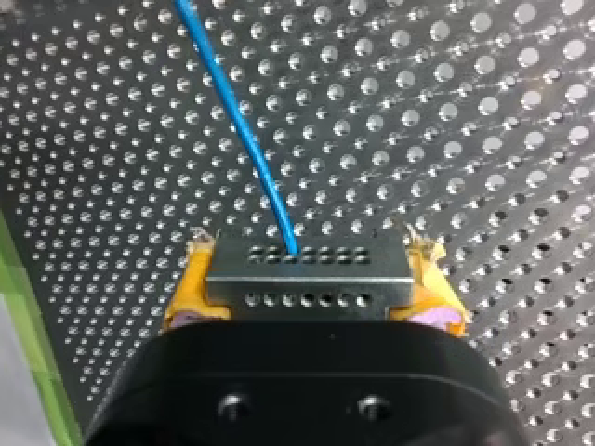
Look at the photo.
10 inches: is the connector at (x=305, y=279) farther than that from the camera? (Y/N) N
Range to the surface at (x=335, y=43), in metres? approximately 0.304 metres
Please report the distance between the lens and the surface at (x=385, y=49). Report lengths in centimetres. approximately 29.4 centimetres
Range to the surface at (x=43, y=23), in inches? approximately 15.0 inches
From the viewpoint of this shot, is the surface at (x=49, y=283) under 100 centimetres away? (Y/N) Y
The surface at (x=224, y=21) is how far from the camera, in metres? approximately 0.326 metres
